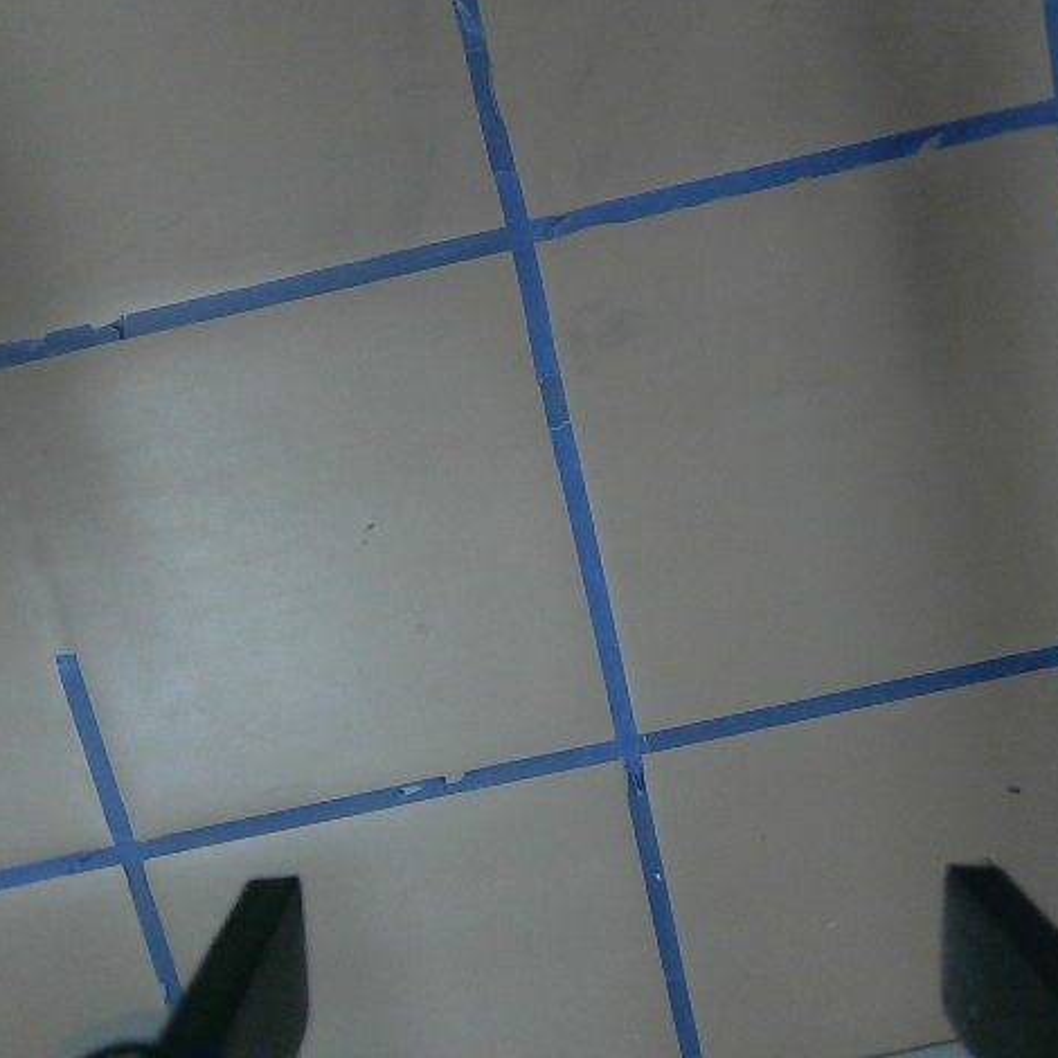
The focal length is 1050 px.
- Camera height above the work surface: 46 cm.
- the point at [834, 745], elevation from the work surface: 0 cm.
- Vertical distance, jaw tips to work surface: 32 cm.
